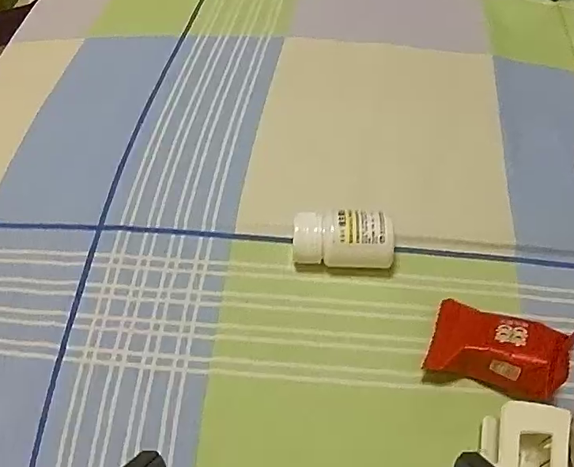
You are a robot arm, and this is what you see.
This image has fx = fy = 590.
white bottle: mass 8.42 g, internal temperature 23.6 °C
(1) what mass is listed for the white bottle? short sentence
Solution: The white bottle's listed mass is 8.42 g.
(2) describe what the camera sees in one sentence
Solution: A small white container with a printed label, a shiny red wrapped packet and a white plastic object lie on a checked cloth in blue, green and beige, with dark gripper tips at the bottom edge.
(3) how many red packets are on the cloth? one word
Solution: One
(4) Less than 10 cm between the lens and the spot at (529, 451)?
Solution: no
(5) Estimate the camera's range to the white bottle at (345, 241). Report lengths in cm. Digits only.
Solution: 27.2
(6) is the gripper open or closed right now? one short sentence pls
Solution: The gripper is open, with its two dark tips far apart at the bottom edge.
